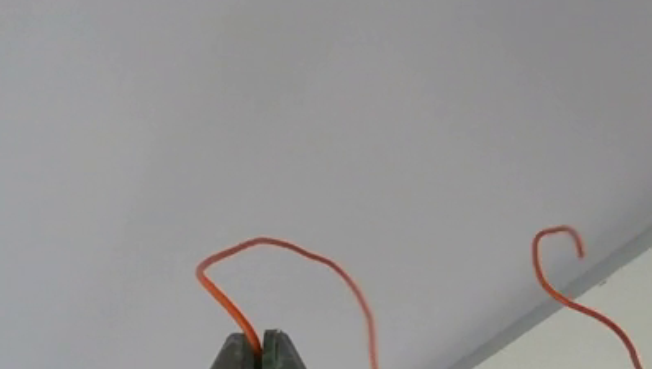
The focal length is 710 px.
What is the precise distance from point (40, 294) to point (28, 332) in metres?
0.062

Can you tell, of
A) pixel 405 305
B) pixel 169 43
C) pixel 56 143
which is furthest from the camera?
pixel 405 305

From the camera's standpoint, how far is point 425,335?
0.715m

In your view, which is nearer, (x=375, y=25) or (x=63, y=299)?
(x=375, y=25)

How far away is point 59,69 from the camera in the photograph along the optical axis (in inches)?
16.47

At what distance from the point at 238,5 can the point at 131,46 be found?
6.7 centimetres

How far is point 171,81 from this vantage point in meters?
0.438

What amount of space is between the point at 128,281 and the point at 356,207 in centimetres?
19.9

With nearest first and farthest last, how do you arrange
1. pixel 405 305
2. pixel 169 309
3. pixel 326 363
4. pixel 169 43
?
pixel 169 43 → pixel 169 309 → pixel 405 305 → pixel 326 363

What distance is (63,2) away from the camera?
39.0cm

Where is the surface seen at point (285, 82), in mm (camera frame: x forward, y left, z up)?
(455, 27, 63)

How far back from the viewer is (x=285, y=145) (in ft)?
1.620

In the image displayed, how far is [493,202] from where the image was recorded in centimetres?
57.7

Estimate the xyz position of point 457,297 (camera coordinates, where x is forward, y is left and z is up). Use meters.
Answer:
(0.672, -0.123, -0.108)

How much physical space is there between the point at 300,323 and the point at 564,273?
0.810ft

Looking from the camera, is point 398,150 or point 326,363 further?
point 326,363

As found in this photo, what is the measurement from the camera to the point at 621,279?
0.623m

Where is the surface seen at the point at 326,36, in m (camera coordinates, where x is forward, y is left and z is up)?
(0.436, 0.001, 0.087)

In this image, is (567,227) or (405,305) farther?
(405,305)

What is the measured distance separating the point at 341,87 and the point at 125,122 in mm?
141

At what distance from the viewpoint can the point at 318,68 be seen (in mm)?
452

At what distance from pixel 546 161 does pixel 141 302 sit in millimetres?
350

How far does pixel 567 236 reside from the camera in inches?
24.46
